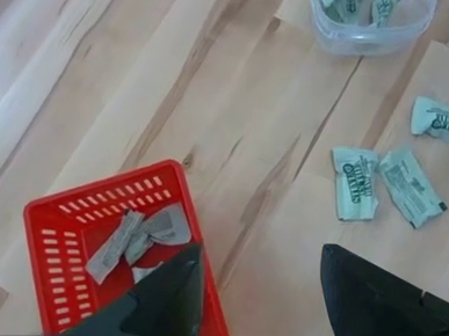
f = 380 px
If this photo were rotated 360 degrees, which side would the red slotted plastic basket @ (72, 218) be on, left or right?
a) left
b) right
a
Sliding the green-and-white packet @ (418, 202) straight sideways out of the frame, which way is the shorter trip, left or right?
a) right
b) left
a
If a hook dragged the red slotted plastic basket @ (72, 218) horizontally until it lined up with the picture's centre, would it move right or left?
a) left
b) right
b
